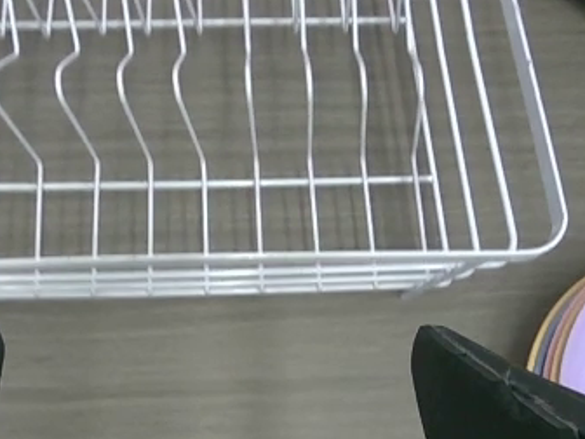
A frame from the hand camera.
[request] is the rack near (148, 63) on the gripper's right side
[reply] No
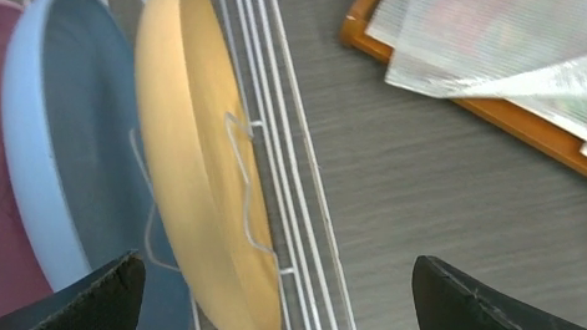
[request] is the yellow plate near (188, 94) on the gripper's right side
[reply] No
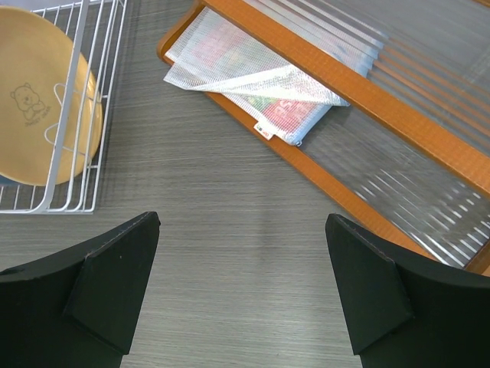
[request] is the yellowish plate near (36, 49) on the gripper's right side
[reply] No
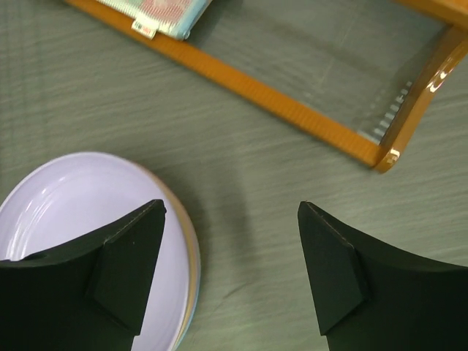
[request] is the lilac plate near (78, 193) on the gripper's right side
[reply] No
